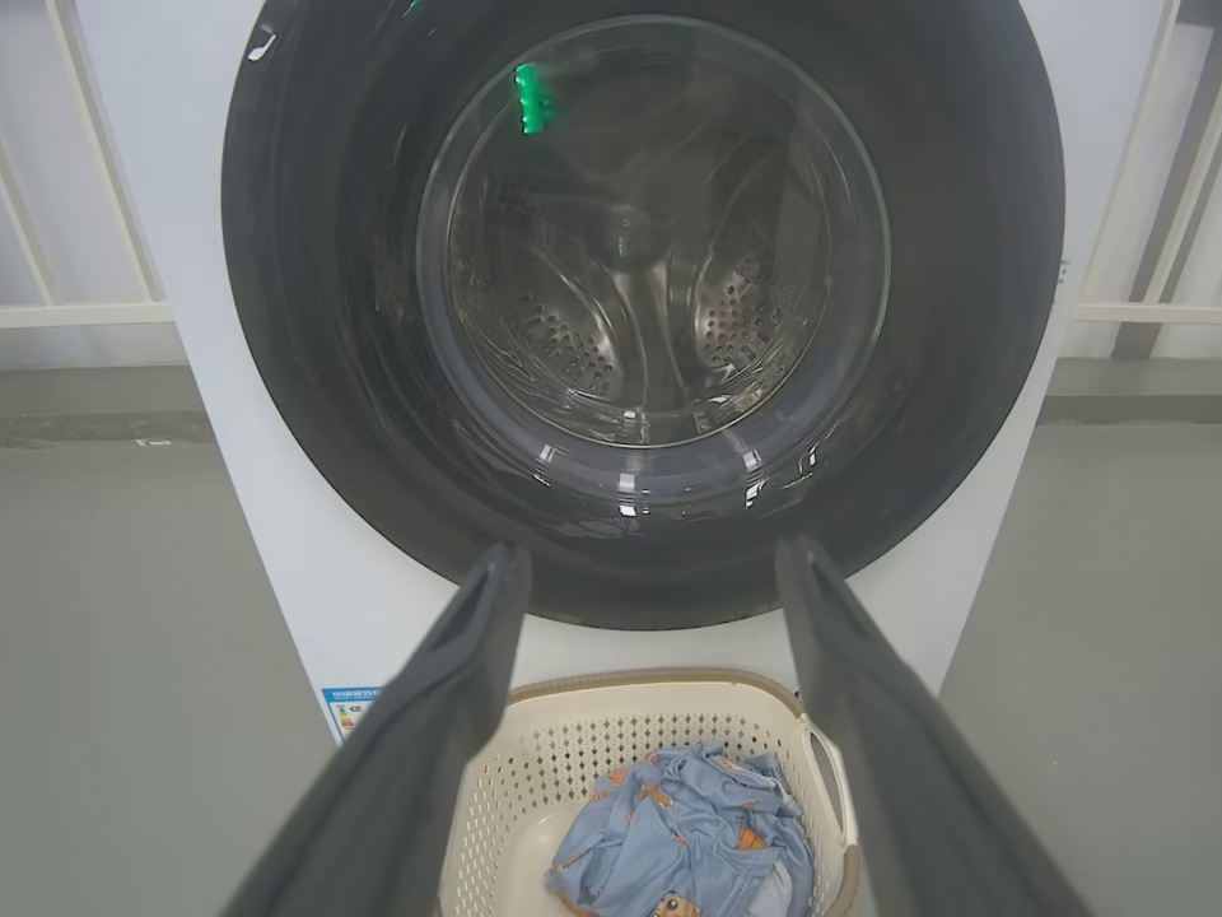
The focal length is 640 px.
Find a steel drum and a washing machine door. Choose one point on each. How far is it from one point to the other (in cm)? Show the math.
Steel drum: at (647, 292), depth ~ 43.8 cm
Washing machine door: at (975, 256), depth ~ 36.6 cm
Offset in the image plane ~ 19.3 cm
Depth offset = 43.8 - 36.6 = 7.2 cm
Distance = sqrt(offset in the image plane**2 + depth offset**2) = sqrt(19.3**2 + 7.2**2) = 20.6 cm
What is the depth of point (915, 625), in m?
0.56
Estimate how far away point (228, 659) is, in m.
0.68
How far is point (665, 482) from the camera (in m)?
0.48
